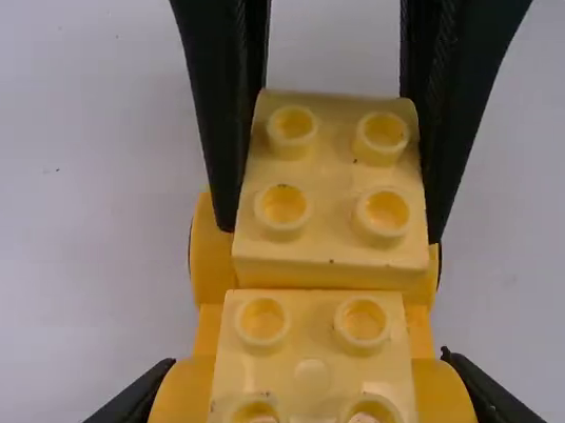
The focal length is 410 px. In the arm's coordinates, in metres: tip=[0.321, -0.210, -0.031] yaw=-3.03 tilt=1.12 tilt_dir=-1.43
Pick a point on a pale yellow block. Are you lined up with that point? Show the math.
Pale yellow block: at (313, 369)
Going straight down, the gripper lands at: (311, 379)
Error right in the picture ≈ 0.003 m
Error up in the picture ≈ -0.010 m (measured in the arm's xy plane; from this camera angle, the point appears above the landing spot)
Picture right, in the arm's axes = (cos(yaw), sin(yaw)) = (cos(-3.03), sin(-3.03)) = (-0.994, -0.111)
Picture up, in the arm's axes = (-sin(yaw), cos(yaw)) = (0.111, -0.994)
Move = error right × picture right + error up × picture up = 0.003 × (-0.994, -0.111) + (-0.010) × (0.111, -0.994) = (-0.004, 0.010) m
New position = tip + move = (0.321, -0.210) + (-0.004, 0.010) = (0.317, -0.200) m
Distance to move = √((-0.004)² + 0.010²) = 0.011 m
Lined up (within 0.02 m)? 0.011 < 0.02, so yes
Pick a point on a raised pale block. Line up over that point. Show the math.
Raised pale block: at (330, 184)
Going straight down, the gripper lands at: (311, 379)
Error right in the picture ≈ 0.006 m
Error up in the picture ≈ 0.018 m
Picture right, in the arm's axes = (cos(yaw), sin(yaw)) = (cos(-3.03), sin(-3.03)) = (-0.994, -0.111)
Picture up, in the arm's axes = (-sin(yaw), cos(yaw)) = (0.111, -0.994)
Move = error right × picture right + error up × picture up = 0.006 × (-0.994, -0.111) + 0.018 × (0.111, -0.994) = (-0.004, -0.019) m
New position = tip + move = (0.321, -0.210) + (-0.004, -0.019) = (0.317, -0.229) m
Distance to move = √((-0.004)² + (-0.019)²) = 0.019 m
Lined up to begin with (within 0.02 m)? 0.019 < 0.02, so yes
